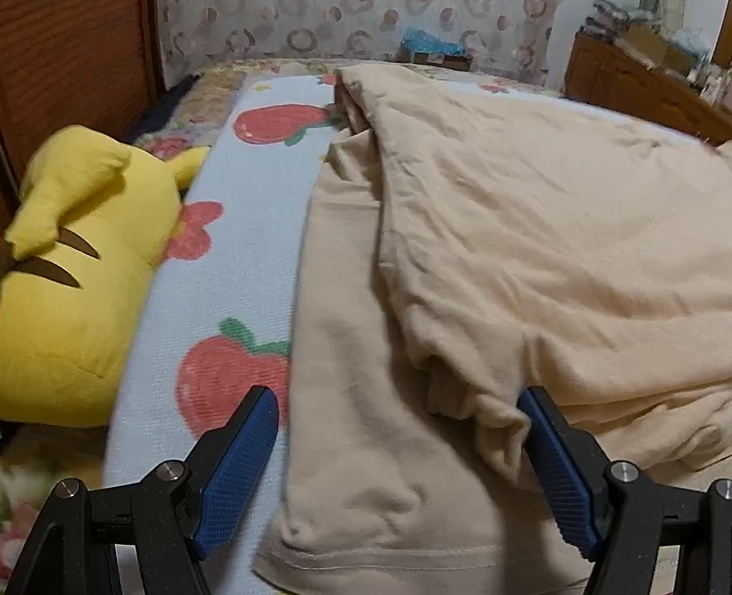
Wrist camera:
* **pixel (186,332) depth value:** 14.2 cm
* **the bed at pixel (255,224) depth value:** 18.7 cm
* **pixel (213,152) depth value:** 23.7 cm
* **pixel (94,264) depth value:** 32.6 cm
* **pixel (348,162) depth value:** 21.2 cm
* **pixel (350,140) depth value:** 21.9 cm
